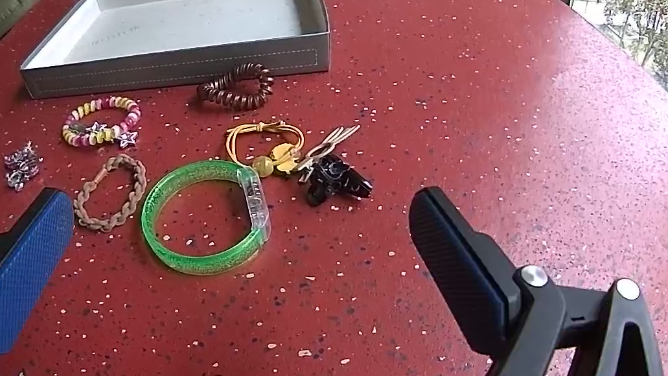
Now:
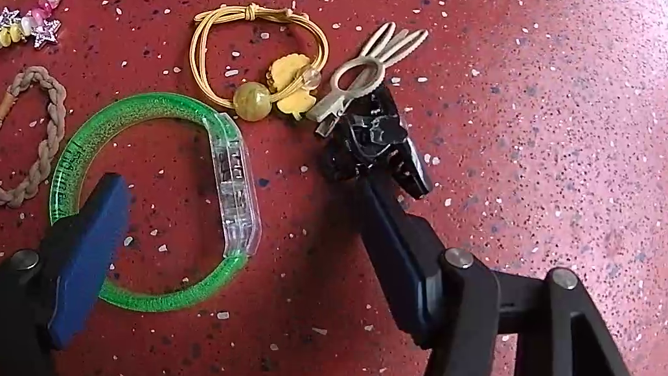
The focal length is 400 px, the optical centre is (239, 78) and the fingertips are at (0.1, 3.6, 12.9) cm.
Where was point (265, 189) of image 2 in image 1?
[272, 209]
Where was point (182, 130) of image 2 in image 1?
[221, 185]
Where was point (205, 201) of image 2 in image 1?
[237, 218]
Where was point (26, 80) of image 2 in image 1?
[116, 162]
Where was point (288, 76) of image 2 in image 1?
[282, 153]
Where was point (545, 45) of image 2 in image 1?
[441, 126]
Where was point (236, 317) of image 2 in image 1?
[258, 276]
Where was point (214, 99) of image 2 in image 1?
[240, 164]
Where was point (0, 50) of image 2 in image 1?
[94, 146]
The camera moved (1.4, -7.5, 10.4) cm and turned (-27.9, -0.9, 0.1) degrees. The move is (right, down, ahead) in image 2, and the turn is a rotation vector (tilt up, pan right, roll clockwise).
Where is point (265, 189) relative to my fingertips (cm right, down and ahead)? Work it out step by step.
Same point in image 1: (272, 209)
Lens distortion: small
With the camera's turn undone = (272, 209) rotated by (27.9, 0.9, -0.1) degrees = (277, 9)
Shift in y = 9 − 189 = -180 px
Pixels from centre = 9 − 78 = -69 px
Depth = (focal length × move down − pixels from centre × move ahead) ÷ shift = (400 × (-7.5) − (-69) × 10.4) ÷ (-180) = (-3000 − (-717.6)) ÷ (-180) = -2282.4 ÷ (-180) = 12.7 cm
Right of the camera = (x − centre x) × depth ÷ focal length = (265 − 239) × 12.7 ÷ 400 = 0.8 cm
Down from the camera = (y − centre y) × depth ÷ focal length = (189 − 78) × 12.7 ÷ 400 = 3.5 cm
From the fingertips = (right, down, depth) − fingertips = (0.8, 3.5, 12.7) − (0.1, 3.6, 12.9) = (0.7, -0.1, -0.2) cm
Between the fingers? yes
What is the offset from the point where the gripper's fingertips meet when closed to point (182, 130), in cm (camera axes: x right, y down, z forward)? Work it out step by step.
Same point in image 1: (221, 185)
Lens distortion: small
With the camera's turn undone = (221, 185) rotated by (27.9, 0.9, -0.1) degrees = (228, -14)
Shift in y = -14 − 130 = -144 px
Pixels from centre = -14 − 78 = -92 px
Depth = (focal length × move down − pixels from centre × move ahead) ÷ shift = (400 × (-7.5) − (-92) × 10.4) ÷ (-144) = (-3000 − (-956.8)) ÷ (-144) = -2043.2 ÷ (-144) = 14.2 cm
Right of the camera = (x − centre x) × depth ÷ focal length = (182 − 239) × 14.2 ÷ 400 = -2.0 cm
Down from the camera = (y − centre y) × depth ÷ focal length = (130 − 78) × 14.2 ÷ 400 = 1.8 cm
From the fingertips = (right, down, depth) − fingertips = (-2.0, 1.8, 14.2) − (0.1, 3.6, 12.9) = (-2.1, -1.8, 1.3) cm
Between the fingers? no
